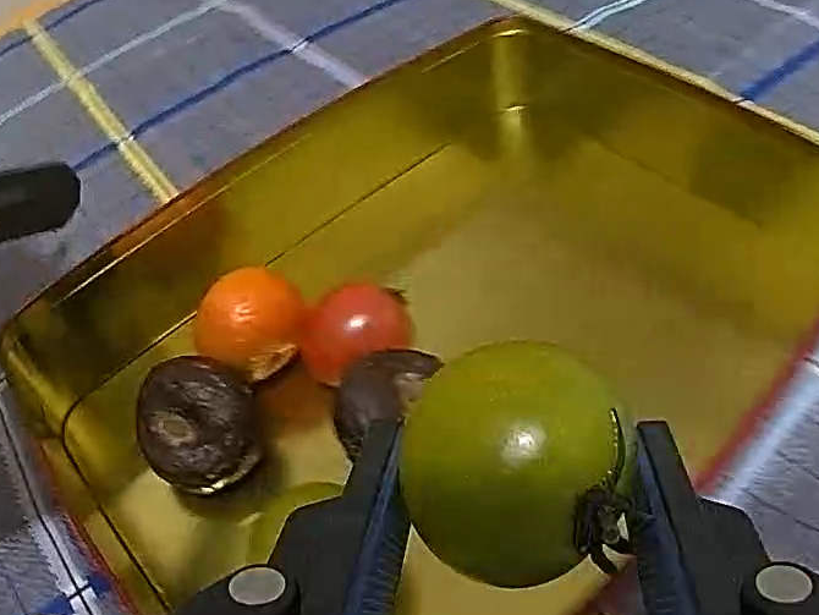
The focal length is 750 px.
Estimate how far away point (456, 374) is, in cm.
10.3
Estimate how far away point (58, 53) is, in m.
0.41
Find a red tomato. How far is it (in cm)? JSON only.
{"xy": [359, 322], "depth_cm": 21.4}
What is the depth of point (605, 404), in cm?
10.0
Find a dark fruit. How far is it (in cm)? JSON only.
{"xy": [197, 410], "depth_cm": 19.2}
